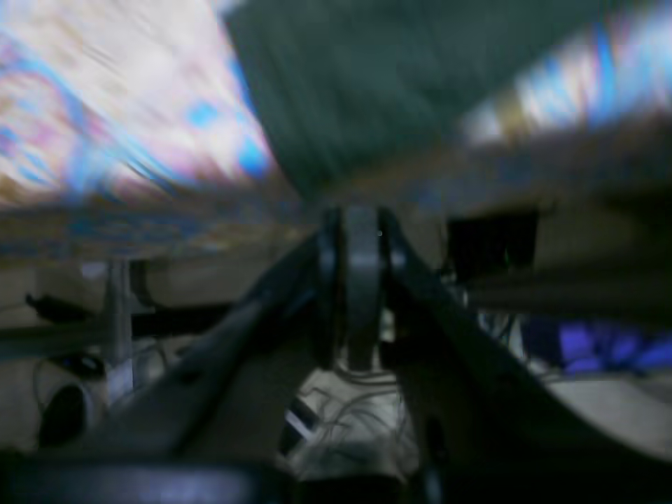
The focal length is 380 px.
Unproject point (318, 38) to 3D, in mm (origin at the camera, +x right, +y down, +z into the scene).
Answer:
(-8, -98, 176)

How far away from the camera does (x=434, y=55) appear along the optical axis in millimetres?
167

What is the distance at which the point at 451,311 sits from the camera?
77mm

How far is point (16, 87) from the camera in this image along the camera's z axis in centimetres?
20.3

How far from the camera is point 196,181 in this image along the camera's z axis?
0.19 metres

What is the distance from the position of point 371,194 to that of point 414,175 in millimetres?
27

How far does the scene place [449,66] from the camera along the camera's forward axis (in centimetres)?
16.6

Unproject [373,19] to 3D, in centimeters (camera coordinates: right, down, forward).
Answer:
(1.7, -10.5, 17.1)

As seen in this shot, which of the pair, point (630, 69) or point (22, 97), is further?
point (22, 97)

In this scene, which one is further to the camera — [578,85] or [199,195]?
[199,195]

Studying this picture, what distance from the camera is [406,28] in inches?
6.62

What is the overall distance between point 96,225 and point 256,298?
7.55 inches

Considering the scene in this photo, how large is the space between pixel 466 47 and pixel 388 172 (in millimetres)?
65

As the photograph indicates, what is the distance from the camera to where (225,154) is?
0.19 metres

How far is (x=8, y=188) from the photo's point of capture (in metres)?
0.20

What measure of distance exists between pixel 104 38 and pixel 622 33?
0.24m

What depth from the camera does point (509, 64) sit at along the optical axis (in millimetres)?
162

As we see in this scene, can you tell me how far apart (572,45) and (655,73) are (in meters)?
0.04

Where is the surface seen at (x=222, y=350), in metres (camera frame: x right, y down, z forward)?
(-0.020, 0.018, 0.069)

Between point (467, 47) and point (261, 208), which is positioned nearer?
point (467, 47)

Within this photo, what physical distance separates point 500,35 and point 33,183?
23.4cm
